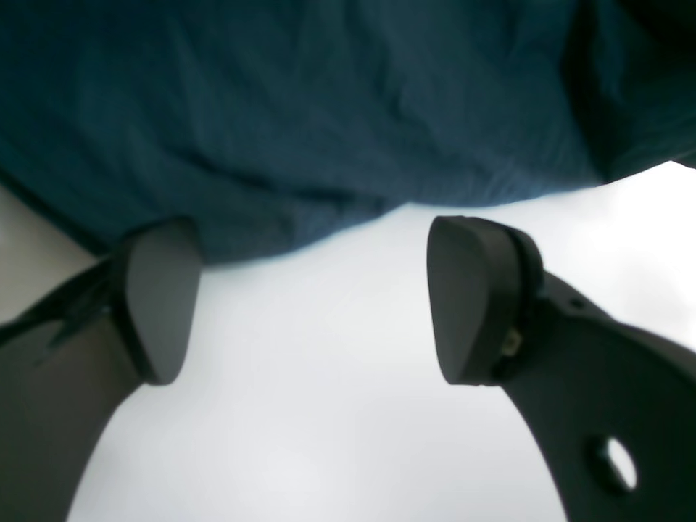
the table at (302, 435) camera depth (centimeters) = 15.1
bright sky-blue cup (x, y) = Not in the image
point (19, 30) camera distance (centimeters) = 11.7
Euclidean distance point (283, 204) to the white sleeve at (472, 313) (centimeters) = No white sleeve in view
